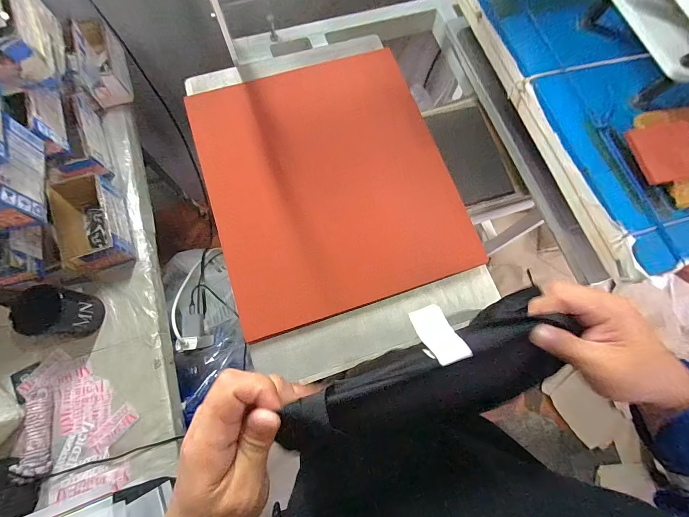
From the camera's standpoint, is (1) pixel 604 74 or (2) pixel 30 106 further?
(2) pixel 30 106

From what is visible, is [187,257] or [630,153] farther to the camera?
[187,257]

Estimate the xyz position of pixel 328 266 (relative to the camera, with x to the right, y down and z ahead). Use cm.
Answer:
(-2.5, 1.2, 50.4)

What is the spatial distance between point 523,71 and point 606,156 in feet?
0.565

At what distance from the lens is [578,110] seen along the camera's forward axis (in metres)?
0.445

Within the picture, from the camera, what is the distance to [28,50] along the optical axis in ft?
1.607

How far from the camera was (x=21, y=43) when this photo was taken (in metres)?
0.480

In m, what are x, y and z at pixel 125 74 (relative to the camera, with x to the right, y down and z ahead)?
(-0.487, -0.409, 0.707)

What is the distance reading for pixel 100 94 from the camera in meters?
0.688

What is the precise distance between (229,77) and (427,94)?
2.850 feet

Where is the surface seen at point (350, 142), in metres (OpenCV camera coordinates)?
(0.011, -0.209, 0.574)

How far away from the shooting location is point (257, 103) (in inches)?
22.76

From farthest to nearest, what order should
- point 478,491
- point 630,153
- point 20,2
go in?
point 20,2
point 630,153
point 478,491

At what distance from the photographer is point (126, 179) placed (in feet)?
2.231

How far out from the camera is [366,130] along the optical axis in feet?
1.897

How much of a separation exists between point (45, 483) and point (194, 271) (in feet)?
1.502

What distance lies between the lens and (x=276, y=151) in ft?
1.812

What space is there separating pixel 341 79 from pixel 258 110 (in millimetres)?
173

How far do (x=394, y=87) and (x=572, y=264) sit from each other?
45.0cm

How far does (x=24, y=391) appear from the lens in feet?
1.843

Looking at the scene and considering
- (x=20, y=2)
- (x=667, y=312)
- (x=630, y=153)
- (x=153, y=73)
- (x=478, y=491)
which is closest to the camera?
(x=478, y=491)

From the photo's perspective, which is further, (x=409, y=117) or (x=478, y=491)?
(x=409, y=117)

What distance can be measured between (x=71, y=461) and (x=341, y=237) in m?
0.593
